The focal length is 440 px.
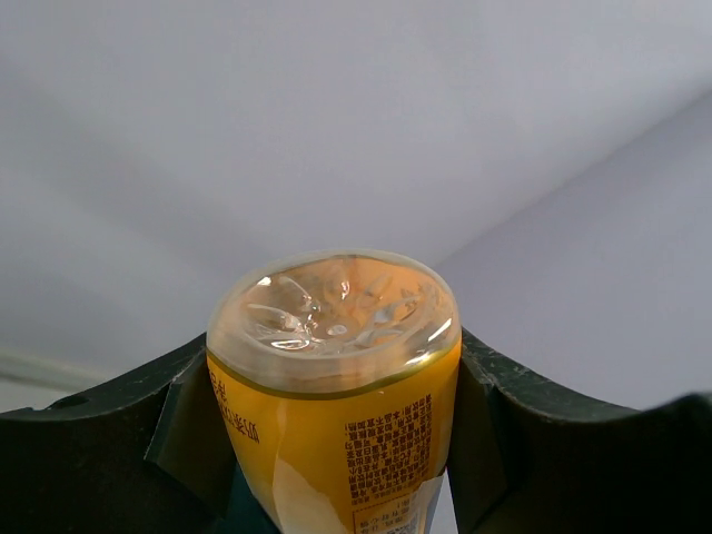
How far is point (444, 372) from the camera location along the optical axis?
0.327 ft

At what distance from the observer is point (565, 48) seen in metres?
0.451

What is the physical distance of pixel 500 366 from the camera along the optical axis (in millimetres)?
94

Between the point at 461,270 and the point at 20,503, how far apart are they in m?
0.601

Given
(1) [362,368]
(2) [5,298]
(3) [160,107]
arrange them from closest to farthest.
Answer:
1. (1) [362,368]
2. (3) [160,107]
3. (2) [5,298]

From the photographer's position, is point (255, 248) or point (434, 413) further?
point (255, 248)

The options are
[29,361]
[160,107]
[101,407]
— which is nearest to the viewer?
[101,407]

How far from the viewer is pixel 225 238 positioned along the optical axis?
1.581 ft

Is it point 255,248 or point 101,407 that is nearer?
point 101,407

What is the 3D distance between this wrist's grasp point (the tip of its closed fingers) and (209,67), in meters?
0.288

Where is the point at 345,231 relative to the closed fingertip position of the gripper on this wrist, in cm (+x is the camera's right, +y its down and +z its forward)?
(-1.1, -6.8, 39.2)

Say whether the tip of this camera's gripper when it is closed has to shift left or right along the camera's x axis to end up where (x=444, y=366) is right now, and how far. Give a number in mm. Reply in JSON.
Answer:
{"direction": "right", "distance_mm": 25}

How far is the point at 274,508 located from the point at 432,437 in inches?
1.75

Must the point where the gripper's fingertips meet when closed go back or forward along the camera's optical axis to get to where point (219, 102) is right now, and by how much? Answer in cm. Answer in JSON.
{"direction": "forward", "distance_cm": 21.9}

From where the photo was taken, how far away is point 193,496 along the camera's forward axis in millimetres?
92

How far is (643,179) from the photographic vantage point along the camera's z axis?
555mm

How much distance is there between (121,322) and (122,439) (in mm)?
518

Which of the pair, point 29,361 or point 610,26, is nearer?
point 610,26

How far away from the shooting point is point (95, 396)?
3.04 inches

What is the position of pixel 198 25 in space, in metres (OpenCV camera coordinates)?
(-0.119, -0.184, 0.320)

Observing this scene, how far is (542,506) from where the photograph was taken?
64 mm

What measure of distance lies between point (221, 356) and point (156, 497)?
1.25 inches

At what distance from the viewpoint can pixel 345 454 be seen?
9.6 centimetres

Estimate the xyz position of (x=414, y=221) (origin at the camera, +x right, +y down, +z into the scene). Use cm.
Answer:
(7.2, -6.7, 57.2)

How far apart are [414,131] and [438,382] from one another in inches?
16.02

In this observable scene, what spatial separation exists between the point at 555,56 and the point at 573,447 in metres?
0.508

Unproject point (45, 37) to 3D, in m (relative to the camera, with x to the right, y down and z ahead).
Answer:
(-0.214, -0.160, 0.293)
